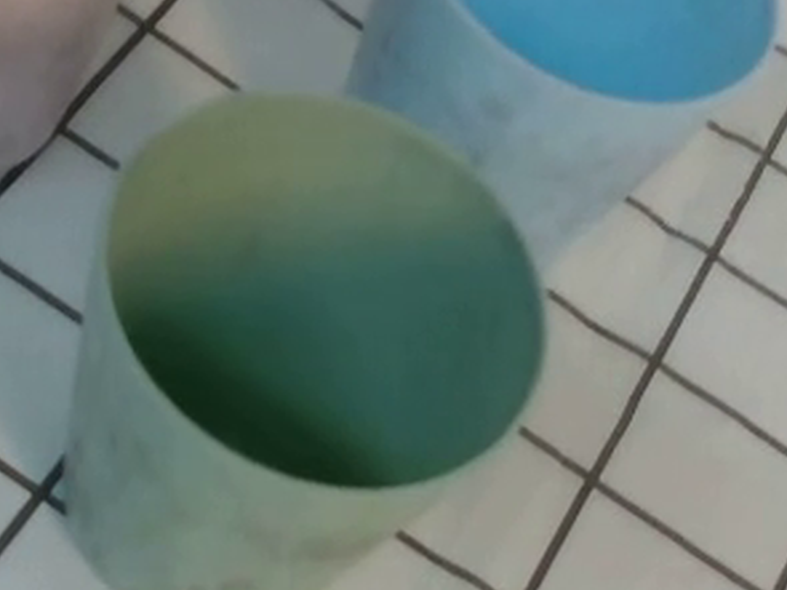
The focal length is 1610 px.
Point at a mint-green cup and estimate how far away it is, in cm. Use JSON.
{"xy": [316, 305], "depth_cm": 31.8}
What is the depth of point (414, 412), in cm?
31.3
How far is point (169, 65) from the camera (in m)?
0.392
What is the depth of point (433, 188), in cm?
28.8
